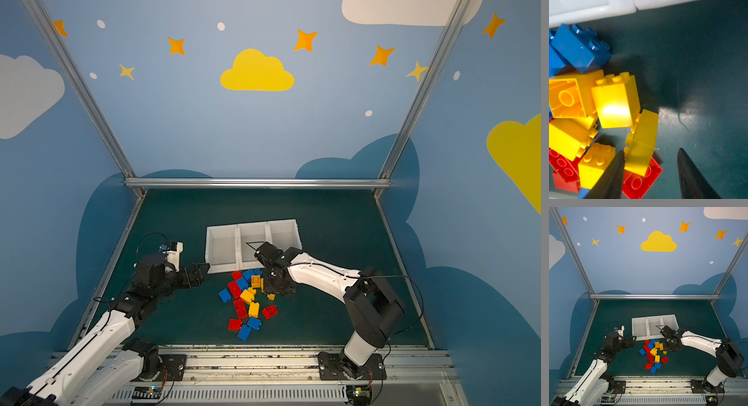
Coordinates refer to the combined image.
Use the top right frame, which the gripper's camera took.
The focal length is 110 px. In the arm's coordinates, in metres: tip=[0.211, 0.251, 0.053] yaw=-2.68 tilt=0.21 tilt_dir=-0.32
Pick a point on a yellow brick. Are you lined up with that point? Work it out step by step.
Yellow brick: at (642, 137)
Where the gripper would land: (647, 157)
Error right in the picture: about -0.005 m
Error up in the picture: about 0.013 m
Picture right, in the arm's axes = (cos(yaw), sin(yaw)) = (cos(-2.68), sin(-2.68)) = (-0.895, -0.445)
Picture up, in the arm's axes = (-sin(yaw), cos(yaw)) = (0.445, -0.895)
Move = error right * picture right + error up * picture up = -0.005 * (-0.895, -0.445) + 0.013 * (0.445, -0.895) = (0.010, -0.009) m
Target = tip + move = (0.211, 0.251) + (0.010, -0.009) = (0.221, 0.242) m
Length of the move = sqrt(0.010^2 + (-0.009)^2) = 0.013 m
Lined up (within 0.02 m)? 0.013 < 0.02, so yes
